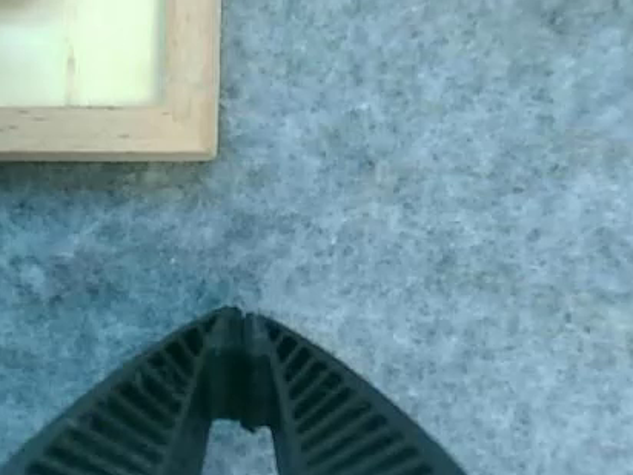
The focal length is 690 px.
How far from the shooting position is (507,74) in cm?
14.1

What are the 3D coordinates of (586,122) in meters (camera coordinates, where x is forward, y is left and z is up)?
(0.140, -0.054, 0.023)

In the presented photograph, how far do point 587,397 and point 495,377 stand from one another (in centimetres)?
1.7

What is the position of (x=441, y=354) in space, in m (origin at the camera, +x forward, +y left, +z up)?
(0.136, -0.024, -0.022)

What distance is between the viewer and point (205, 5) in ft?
0.44

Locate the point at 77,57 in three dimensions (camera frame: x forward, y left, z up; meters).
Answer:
(0.139, 0.049, 0.037)

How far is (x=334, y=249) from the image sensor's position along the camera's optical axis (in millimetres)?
138

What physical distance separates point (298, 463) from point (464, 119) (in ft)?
0.26

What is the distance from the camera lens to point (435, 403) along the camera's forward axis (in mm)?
135

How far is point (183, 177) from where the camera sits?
0.14 m

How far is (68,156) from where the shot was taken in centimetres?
13.3

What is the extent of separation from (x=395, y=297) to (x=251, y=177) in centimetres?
3.7

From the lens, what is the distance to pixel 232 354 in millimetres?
110

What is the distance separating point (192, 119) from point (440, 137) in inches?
1.95

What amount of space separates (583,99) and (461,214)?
0.03 metres

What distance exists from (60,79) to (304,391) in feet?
0.27

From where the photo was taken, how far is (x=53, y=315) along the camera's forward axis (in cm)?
13.6

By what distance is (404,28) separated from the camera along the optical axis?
0.465ft
